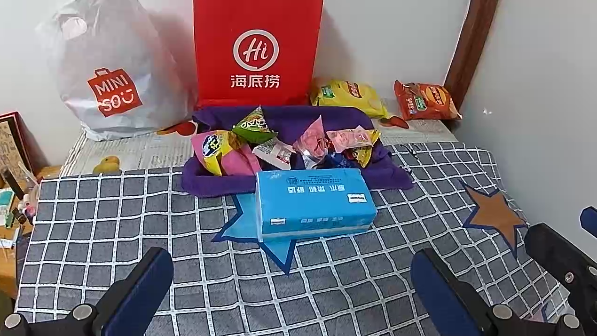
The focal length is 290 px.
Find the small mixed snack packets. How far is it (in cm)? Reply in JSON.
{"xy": [278, 147], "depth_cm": 48.7}
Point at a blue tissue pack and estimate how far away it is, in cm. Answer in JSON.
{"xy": [313, 201], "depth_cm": 37.3}
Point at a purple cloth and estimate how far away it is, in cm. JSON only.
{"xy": [386, 170], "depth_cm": 46.5}
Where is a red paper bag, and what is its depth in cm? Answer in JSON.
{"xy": [257, 43], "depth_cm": 49.2}
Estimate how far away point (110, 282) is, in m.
0.301
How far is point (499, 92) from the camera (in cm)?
60.1
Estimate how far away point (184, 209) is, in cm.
40.8
